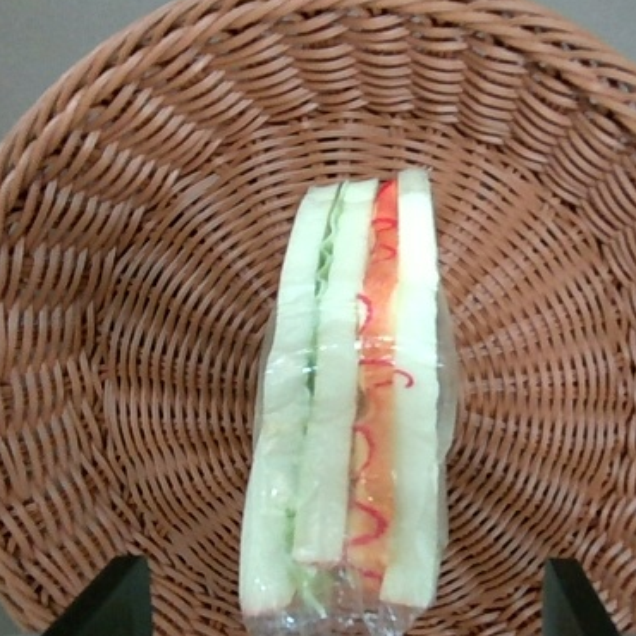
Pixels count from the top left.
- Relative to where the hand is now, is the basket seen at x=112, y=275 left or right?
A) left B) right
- A
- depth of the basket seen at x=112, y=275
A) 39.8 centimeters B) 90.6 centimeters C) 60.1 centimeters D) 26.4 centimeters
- D
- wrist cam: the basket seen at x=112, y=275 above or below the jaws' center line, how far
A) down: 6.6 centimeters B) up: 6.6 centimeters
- B
